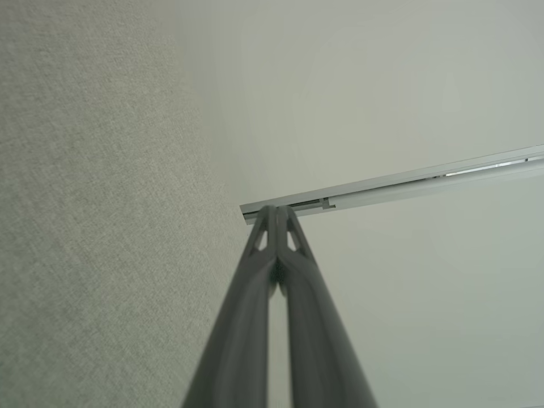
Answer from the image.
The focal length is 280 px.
how far away is the spot at (93, 268) from the camera in this shot
Answer in centimetres. A rough figure will do. Just the number. 17
how far away is the spot at (114, 289) from the camera in this shot
Answer in centimetres. A rough figure will do. Just the number. 18
how far away is the spot at (444, 318) from the camera in this shot
Answer in centimetres. A rough figure will do. Just the number. 87
how far away is the spot at (50, 324) from the camera in this shot
Answer in centimetres. A rough figure will do. Just the number. 14
